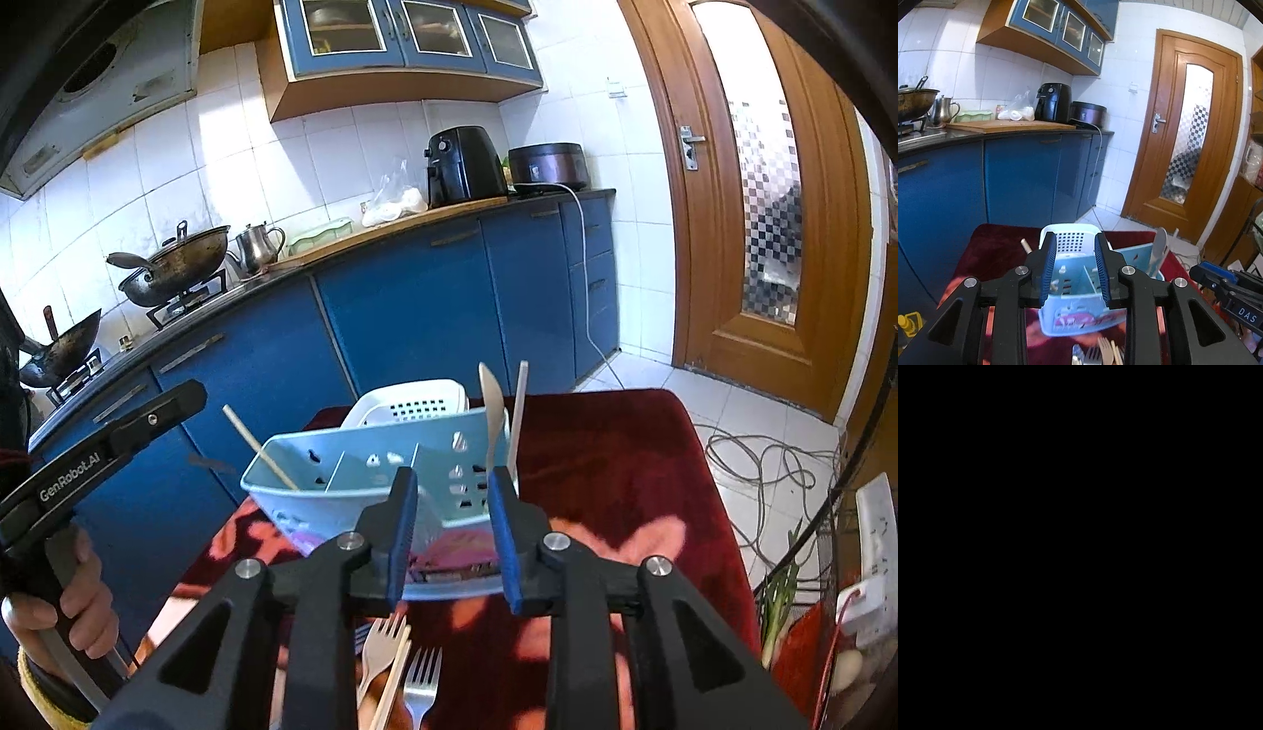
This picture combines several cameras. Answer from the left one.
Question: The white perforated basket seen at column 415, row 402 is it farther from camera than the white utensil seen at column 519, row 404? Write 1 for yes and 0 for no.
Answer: 1

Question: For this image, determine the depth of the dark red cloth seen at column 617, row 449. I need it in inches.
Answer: 13 inches.

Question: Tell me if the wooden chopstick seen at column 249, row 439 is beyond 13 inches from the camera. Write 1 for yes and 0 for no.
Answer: 0

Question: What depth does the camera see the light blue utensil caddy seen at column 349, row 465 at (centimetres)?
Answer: 25 centimetres.

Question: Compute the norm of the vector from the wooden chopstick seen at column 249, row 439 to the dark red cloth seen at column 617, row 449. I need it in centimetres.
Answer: 36 centimetres.

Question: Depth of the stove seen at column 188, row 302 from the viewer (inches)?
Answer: 25 inches.

